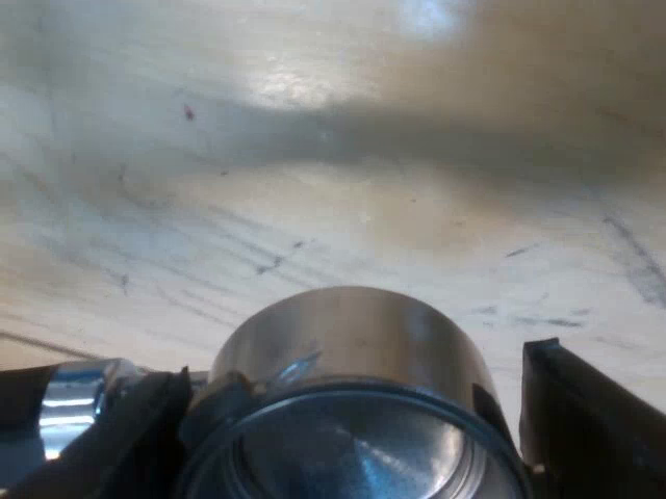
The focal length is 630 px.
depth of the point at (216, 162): 9 inches
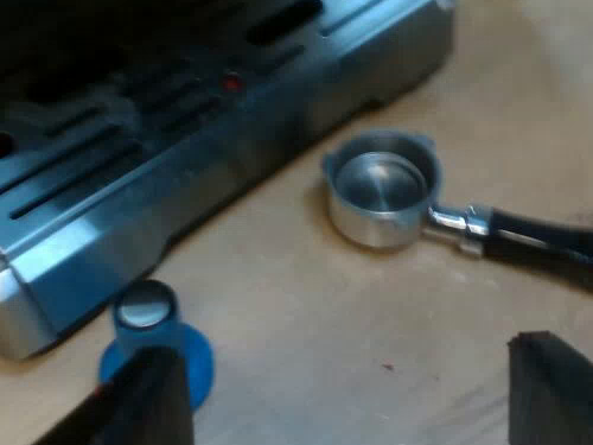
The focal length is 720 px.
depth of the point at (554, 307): 15 inches
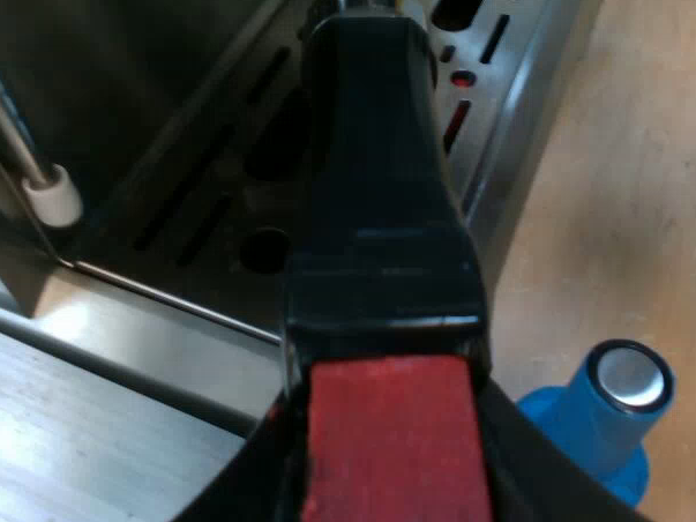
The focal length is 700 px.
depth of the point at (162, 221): 9 inches
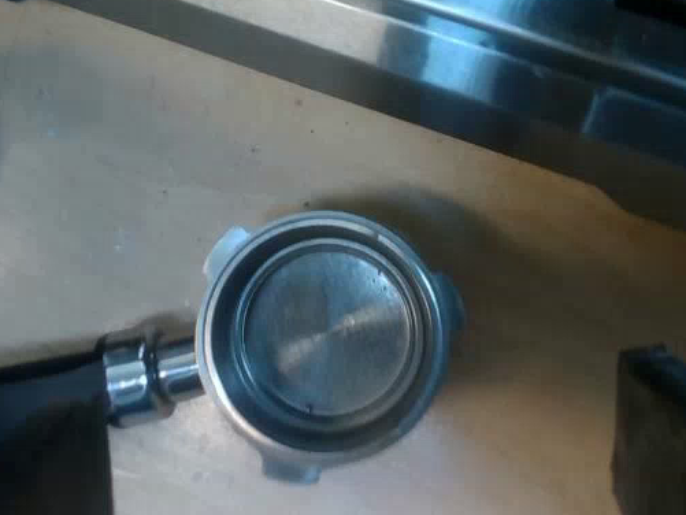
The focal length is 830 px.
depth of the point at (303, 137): 9 inches
